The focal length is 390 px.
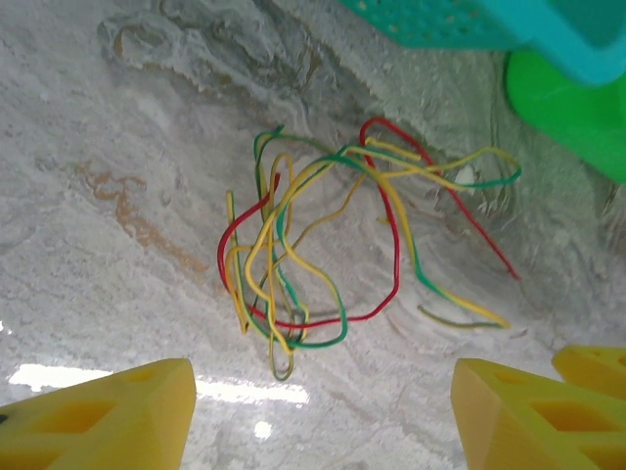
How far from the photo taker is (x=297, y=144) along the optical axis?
0.667 feet

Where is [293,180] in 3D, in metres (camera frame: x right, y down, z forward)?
(-0.013, -0.029, 0.204)

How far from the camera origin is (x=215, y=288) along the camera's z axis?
0.632ft

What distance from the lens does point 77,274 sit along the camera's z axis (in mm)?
163

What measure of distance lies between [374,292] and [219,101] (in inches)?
5.57

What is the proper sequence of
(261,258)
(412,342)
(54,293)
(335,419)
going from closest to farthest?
(54,293) → (261,258) → (335,419) → (412,342)

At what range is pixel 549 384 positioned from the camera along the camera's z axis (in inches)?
2.98

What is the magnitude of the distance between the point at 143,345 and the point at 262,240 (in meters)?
0.075

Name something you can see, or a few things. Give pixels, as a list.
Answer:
- red strand [473,221]

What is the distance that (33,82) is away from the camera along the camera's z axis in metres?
0.148

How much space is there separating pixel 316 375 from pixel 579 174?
285 mm

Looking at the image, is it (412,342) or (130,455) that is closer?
(130,455)

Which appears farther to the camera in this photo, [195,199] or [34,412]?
[195,199]

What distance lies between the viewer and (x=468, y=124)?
26.0cm

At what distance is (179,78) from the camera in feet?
0.565

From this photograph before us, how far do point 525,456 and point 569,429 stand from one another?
1.6 cm

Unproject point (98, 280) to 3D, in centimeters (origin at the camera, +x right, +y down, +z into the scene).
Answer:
(-9.7, 2.0, 16.8)

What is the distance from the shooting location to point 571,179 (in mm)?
325
